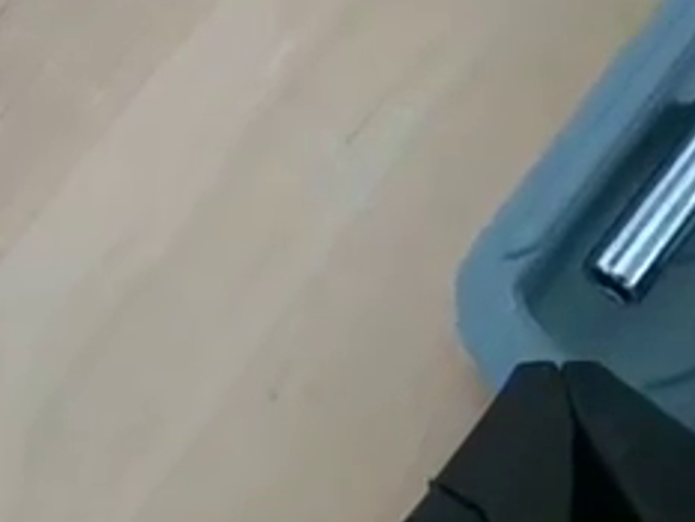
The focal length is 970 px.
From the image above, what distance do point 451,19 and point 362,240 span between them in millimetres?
42

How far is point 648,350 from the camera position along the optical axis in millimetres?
124

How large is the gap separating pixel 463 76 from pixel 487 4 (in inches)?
0.56

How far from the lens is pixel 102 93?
0.565 feet

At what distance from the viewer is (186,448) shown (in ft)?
0.501

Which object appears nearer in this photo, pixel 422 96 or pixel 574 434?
pixel 574 434

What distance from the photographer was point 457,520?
0.068 metres

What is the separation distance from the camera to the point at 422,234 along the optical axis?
15.6 cm

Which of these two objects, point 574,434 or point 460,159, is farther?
point 460,159

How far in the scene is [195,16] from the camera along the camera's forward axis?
17.4cm

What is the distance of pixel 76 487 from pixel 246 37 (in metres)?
0.079

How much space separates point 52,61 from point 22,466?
6.9 cm

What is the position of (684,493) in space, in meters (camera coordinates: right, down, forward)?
(0.026, 0.018, 0.071)

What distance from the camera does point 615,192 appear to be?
125 mm

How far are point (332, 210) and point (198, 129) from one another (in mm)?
28

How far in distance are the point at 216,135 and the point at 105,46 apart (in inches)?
1.07

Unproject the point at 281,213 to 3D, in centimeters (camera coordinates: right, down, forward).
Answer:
(-1.0, -0.8, 16.1)

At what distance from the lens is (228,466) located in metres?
0.151

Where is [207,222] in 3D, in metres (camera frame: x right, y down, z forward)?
(-0.022, -0.006, 0.162)

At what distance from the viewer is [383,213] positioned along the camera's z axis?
158mm

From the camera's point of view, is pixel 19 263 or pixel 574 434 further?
pixel 19 263
